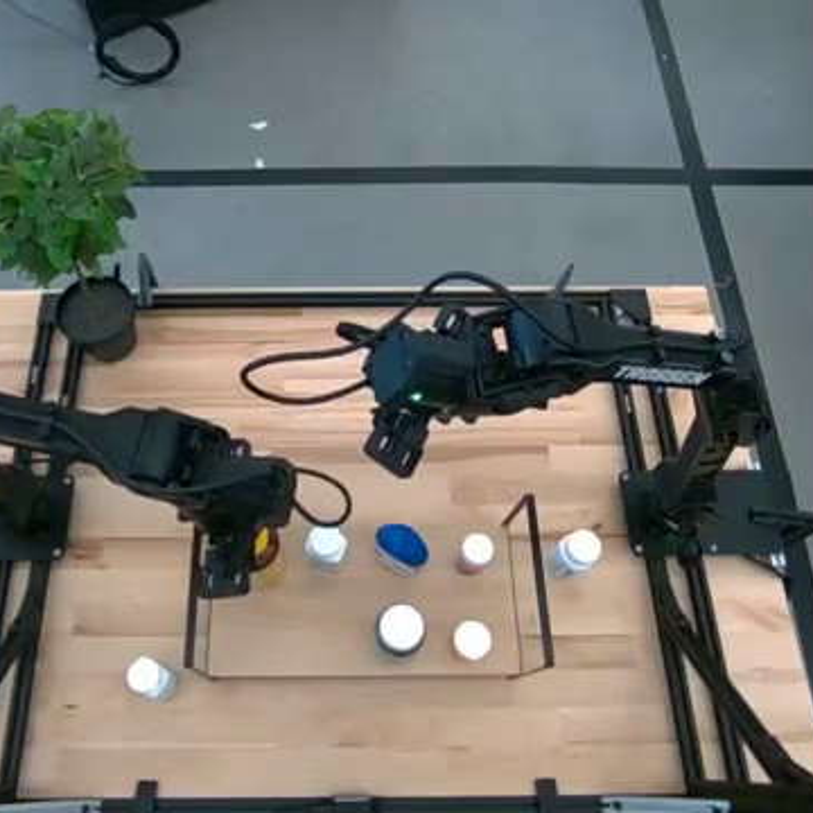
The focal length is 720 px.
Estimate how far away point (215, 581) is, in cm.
75.2
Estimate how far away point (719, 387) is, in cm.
62.1
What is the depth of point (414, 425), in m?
0.707
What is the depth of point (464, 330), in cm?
73.0
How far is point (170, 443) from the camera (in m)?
0.641
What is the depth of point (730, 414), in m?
0.650
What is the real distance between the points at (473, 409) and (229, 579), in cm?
31.4
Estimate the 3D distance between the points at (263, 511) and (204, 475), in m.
0.064
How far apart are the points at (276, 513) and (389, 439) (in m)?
0.128
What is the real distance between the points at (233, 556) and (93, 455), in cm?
20.3
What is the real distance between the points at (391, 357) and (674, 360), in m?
0.234
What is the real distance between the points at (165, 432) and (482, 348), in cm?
28.5
